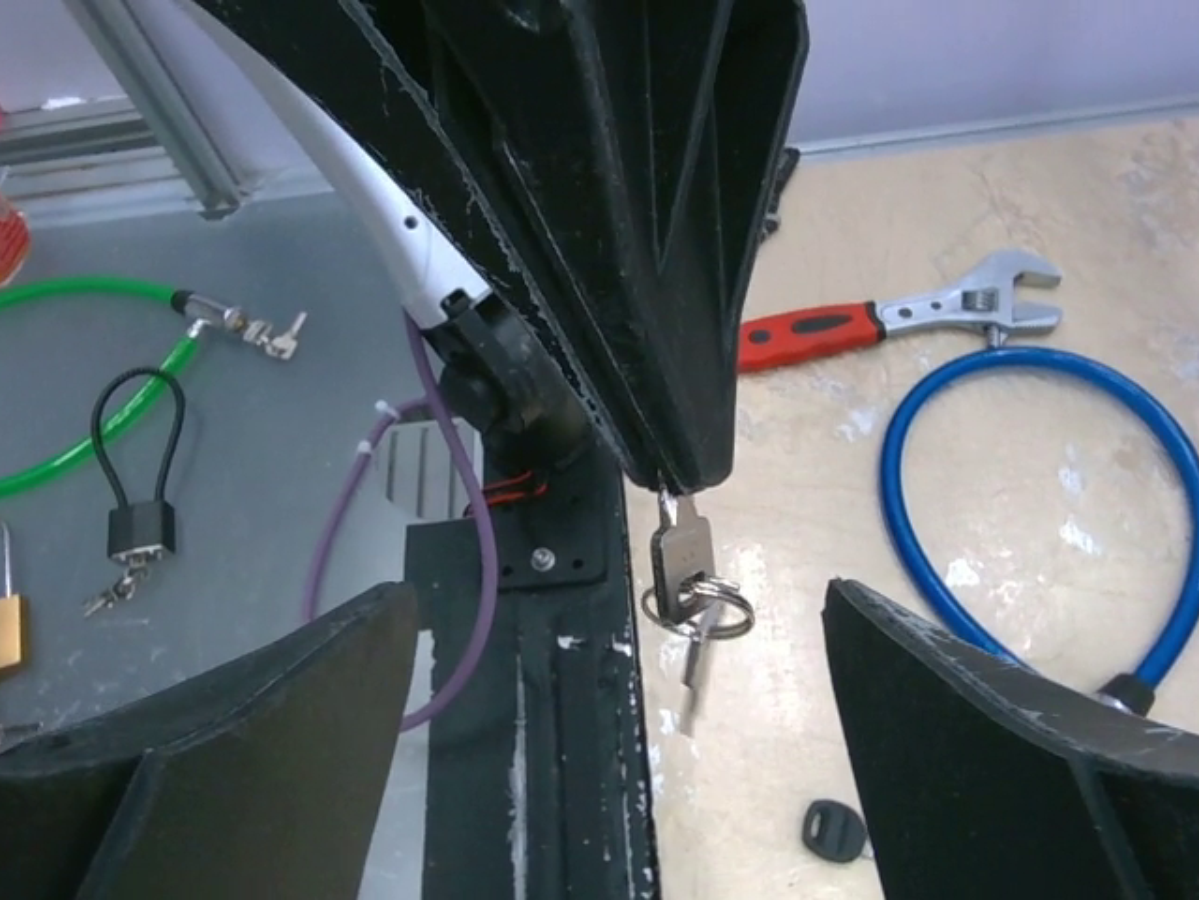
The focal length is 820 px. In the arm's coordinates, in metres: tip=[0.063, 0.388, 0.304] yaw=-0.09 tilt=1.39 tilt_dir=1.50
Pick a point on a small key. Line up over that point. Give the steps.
Small key: at (680, 542)
Spot straight below the gripper: (682, 842)
Gap right in the picture ≈ 0.013 m
Gap up in the picture ≈ 0.005 m
Picture right, in the arm's axes = (cos(yaw), sin(yaw)) = (cos(-0.09), sin(-0.09)) = (0.996, -0.090)
Picture up, in the arm's axes = (-sin(yaw), cos(yaw)) = (0.090, 0.996)
Move = gap right · picture right + gap up · picture up = 0.013 · (0.996, -0.090) + 0.005 · (0.090, 0.996) = (0.013, 0.004) m
Target = tip + move = (0.063, 0.388) + (0.013, 0.004) = (0.076, 0.392) m
Length of the move = √(0.013² + 0.004²) = 0.014 m
Lined up to begin with (within 0.02 m)? 0.014 < 0.02, so yes
